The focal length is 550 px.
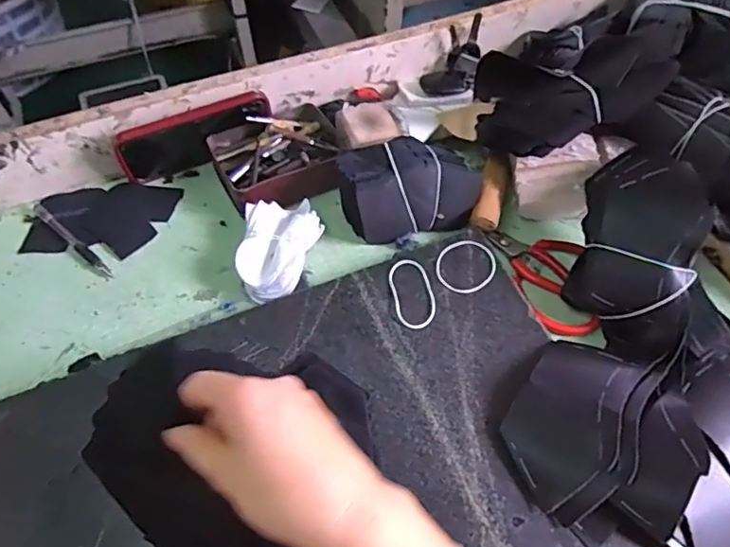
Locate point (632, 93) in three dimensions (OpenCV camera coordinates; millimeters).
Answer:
(239, -161, 491)

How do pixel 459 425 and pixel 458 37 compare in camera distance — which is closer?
pixel 459 425

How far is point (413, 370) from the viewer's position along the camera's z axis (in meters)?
0.456

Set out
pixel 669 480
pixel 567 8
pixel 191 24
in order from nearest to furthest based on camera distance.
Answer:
pixel 669 480
pixel 567 8
pixel 191 24

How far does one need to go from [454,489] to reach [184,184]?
1.385ft

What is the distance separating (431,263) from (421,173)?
85 millimetres

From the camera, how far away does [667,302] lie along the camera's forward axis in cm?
45.7

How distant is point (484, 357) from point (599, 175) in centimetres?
20.0

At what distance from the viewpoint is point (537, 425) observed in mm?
416

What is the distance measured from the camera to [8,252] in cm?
55.8

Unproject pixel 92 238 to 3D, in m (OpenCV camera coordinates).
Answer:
(-0.278, -0.036, 0.556)

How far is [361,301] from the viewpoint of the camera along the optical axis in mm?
493

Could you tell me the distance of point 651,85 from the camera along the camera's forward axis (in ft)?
1.603

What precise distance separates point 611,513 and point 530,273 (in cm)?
22.6

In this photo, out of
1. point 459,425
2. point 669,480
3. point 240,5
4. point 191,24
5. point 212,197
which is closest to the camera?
point 669,480

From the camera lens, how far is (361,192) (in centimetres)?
51.1

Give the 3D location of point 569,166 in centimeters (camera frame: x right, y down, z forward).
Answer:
(19.8, -10.4, 53.0)

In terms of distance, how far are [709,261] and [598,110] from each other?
7.71 inches

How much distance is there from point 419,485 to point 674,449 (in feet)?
0.593

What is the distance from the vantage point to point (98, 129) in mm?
555

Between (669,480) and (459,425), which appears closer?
(669,480)

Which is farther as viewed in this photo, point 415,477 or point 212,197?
point 212,197

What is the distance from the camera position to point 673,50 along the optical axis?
0.482 metres
